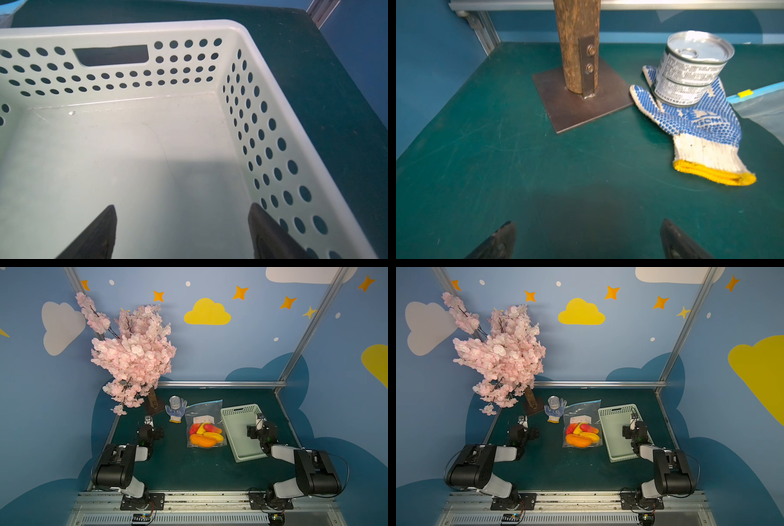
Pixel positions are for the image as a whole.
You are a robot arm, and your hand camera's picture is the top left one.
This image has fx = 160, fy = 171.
Q: Move the jaws to point at the pale green perforated basket located at (x=108, y=29): how far each way?
A: 64mm left and 94mm up
Q: What's the remaining forward stroke to the pale green perforated basket located at (x=108, y=29)?
A: About 99mm
